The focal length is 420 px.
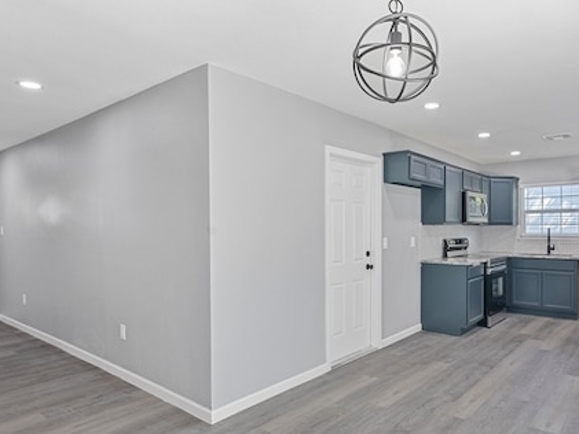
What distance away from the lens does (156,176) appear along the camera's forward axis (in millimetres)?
3565

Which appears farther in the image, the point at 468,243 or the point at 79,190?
the point at 468,243

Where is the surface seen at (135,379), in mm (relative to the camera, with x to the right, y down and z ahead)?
(-1298, 1409, 3773)

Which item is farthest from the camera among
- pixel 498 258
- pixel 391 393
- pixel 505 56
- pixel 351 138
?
pixel 498 258

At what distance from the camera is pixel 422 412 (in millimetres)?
2914

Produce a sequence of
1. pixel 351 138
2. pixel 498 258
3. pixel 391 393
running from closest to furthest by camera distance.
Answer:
pixel 391 393 < pixel 351 138 < pixel 498 258

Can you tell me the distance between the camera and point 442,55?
2.77 metres

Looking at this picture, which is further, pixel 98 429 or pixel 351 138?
pixel 351 138

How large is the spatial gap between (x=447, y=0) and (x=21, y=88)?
11.3 ft

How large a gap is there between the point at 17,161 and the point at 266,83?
4.40 metres

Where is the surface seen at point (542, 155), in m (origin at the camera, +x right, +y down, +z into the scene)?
(4.04, -0.98, 6.28)

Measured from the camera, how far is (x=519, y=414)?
2.78m

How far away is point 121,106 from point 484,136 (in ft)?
13.4

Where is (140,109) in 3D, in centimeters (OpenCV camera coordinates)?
(-121, -90, 378)

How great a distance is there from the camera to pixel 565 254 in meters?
6.14

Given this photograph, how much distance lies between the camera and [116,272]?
4.04 m

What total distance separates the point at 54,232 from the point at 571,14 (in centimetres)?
529

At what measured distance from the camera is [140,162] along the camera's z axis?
374 cm

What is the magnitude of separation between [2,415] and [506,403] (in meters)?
3.78

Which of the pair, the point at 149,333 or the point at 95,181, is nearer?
the point at 149,333

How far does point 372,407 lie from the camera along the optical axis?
10.0 feet

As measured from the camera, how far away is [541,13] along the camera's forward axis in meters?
2.17

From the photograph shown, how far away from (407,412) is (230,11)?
2.85 metres
